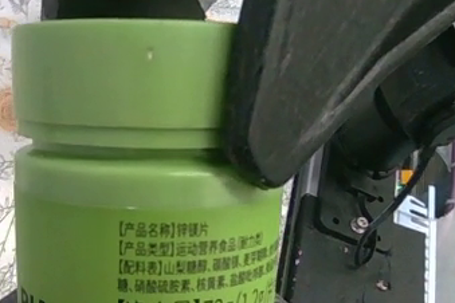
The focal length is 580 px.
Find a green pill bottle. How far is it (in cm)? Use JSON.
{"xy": [148, 243], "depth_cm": 8.7}
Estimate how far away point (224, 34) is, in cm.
8.2
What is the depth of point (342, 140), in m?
0.506
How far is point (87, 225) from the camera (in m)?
0.087
